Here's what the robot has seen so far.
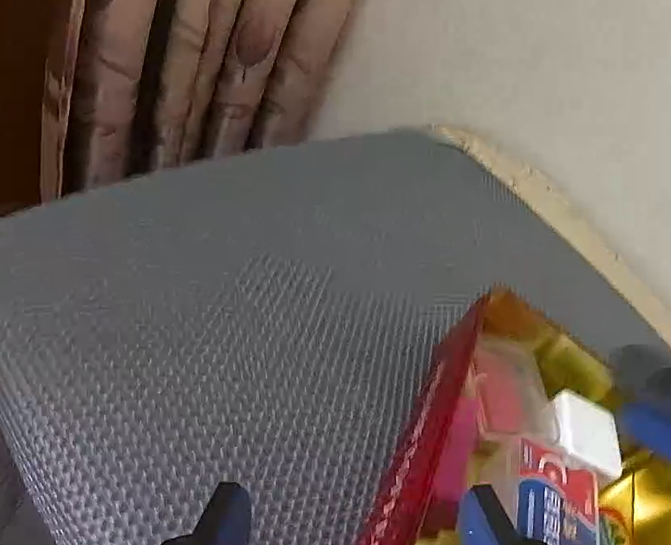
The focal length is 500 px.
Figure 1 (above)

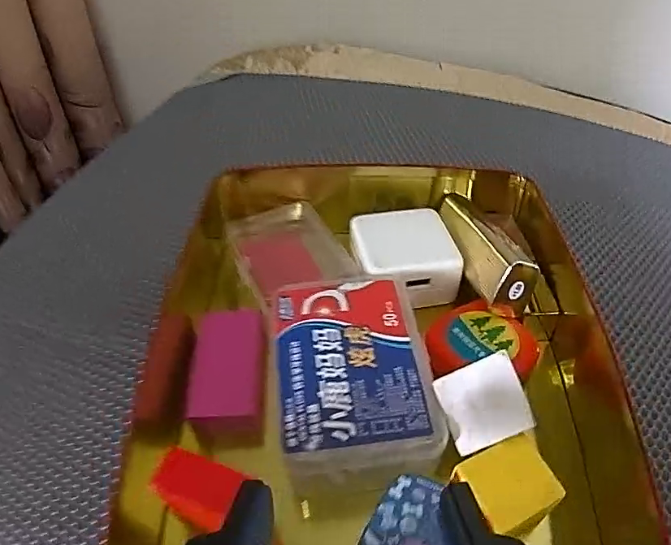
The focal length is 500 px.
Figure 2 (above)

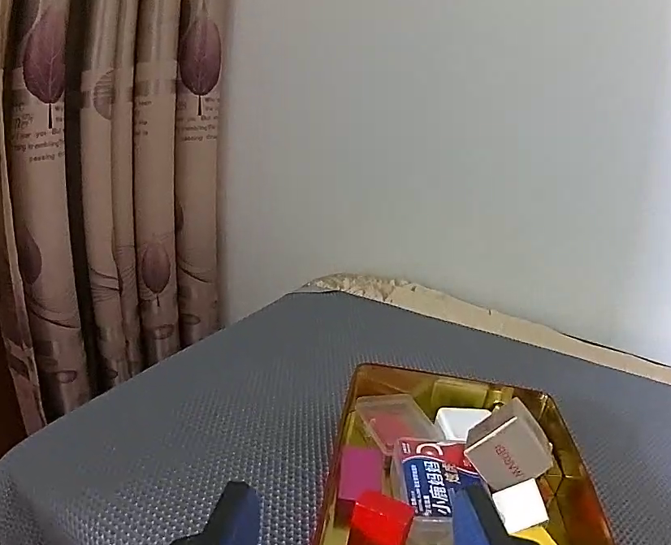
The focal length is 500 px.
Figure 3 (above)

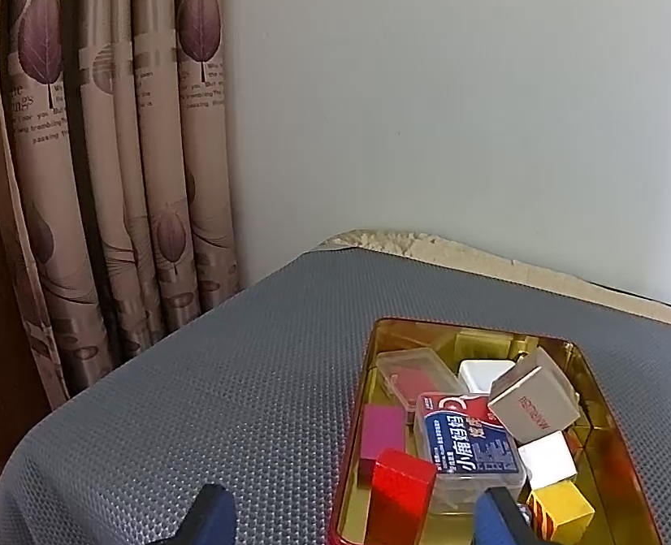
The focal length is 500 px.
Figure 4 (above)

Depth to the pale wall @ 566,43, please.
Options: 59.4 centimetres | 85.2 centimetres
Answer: 59.4 centimetres
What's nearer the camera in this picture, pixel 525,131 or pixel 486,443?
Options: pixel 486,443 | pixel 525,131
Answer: pixel 486,443
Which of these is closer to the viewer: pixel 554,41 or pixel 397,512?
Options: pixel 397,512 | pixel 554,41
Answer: pixel 397,512
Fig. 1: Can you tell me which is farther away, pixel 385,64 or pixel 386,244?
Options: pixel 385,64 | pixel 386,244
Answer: pixel 385,64
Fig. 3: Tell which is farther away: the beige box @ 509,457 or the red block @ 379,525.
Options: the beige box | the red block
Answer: the beige box
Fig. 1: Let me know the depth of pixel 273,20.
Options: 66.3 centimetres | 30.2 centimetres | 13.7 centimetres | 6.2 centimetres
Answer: 66.3 centimetres
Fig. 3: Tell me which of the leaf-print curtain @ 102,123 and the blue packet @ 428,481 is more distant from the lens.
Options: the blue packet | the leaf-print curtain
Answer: the leaf-print curtain
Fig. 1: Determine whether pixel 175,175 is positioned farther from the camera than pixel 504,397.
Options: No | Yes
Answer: Yes
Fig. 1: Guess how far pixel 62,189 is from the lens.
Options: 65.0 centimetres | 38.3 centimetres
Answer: 65.0 centimetres
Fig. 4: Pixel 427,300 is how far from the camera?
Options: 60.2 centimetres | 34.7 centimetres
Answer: 60.2 centimetres
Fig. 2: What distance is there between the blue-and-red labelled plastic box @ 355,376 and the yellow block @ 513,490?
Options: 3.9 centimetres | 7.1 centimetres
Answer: 7.1 centimetres
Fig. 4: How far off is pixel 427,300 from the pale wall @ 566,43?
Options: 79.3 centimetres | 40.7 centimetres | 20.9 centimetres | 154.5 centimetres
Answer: 40.7 centimetres
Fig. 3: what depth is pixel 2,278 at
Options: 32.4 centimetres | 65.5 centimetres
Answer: 65.5 centimetres
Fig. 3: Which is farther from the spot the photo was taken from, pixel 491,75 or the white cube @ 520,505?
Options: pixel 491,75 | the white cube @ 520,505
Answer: pixel 491,75
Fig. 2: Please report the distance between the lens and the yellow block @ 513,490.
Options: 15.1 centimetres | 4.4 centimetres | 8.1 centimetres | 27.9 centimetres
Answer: 15.1 centimetres
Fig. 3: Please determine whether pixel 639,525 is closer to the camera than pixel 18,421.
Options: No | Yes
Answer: Yes
